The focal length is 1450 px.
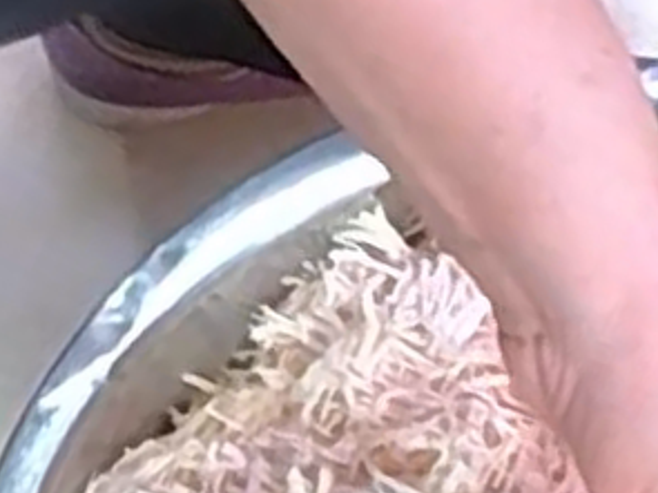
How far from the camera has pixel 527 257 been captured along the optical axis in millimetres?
282

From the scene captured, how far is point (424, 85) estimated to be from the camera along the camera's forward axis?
0.282m

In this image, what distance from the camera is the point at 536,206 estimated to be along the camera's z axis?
0.905 ft

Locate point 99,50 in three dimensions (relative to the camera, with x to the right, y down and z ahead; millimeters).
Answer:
(-101, -87, 660)

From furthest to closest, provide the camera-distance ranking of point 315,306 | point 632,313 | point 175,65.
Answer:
point 175,65 > point 315,306 > point 632,313

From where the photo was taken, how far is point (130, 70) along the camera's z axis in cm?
66.6

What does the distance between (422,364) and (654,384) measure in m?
0.129

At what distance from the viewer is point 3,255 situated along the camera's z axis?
723 mm

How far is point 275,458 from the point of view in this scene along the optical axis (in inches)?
15.50

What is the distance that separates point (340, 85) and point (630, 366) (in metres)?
0.084

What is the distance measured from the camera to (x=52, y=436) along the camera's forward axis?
389 mm

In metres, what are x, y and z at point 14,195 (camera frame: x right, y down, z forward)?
(-0.153, -0.025, 0.729)

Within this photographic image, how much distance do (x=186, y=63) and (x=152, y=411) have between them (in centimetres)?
25.7

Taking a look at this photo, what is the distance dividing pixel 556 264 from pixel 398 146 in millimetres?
43

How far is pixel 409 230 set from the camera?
1.371 feet

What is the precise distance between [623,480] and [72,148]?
501 millimetres

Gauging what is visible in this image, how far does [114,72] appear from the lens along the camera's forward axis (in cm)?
67.2

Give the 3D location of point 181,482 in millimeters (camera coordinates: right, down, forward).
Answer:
(-40, 64, 397)

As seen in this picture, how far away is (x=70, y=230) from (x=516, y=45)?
0.482 m

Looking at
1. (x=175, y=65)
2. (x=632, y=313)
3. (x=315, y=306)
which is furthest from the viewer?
(x=175, y=65)

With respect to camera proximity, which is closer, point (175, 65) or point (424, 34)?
point (424, 34)

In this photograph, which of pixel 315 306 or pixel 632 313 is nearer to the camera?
pixel 632 313
